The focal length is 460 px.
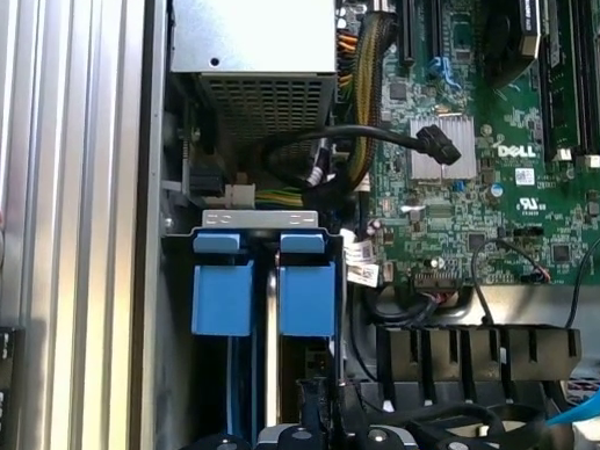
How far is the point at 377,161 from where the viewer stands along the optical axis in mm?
319

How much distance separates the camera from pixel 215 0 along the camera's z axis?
0.174 m

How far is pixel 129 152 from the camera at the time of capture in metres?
0.340

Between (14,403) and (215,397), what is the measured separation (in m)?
0.195

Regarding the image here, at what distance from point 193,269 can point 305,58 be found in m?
0.093

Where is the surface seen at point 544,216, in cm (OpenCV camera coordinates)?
(17.1, -0.6, 31.9)

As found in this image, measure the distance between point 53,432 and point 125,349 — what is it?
0.075 metres

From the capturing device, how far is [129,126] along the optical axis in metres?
0.342

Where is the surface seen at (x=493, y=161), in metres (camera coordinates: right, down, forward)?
(0.136, -0.044, 0.322)

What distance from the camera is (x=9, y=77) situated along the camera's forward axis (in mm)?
344

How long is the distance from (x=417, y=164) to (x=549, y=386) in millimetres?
156

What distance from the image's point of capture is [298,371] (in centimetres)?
17.5

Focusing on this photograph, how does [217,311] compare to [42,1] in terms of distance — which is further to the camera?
[42,1]

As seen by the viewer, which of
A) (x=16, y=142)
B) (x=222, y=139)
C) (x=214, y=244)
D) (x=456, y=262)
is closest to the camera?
(x=214, y=244)

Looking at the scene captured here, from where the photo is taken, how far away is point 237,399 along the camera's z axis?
19.2cm

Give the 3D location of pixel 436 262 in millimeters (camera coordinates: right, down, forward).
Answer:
(94, 26, 314)

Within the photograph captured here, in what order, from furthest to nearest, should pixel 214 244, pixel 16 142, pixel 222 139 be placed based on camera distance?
pixel 16 142, pixel 222 139, pixel 214 244

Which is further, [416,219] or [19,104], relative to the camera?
[19,104]

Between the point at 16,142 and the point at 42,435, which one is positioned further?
the point at 16,142

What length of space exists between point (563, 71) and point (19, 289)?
0.412 m

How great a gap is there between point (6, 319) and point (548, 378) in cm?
35.2

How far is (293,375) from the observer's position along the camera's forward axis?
175 mm

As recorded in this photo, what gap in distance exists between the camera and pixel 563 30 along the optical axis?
30.9cm
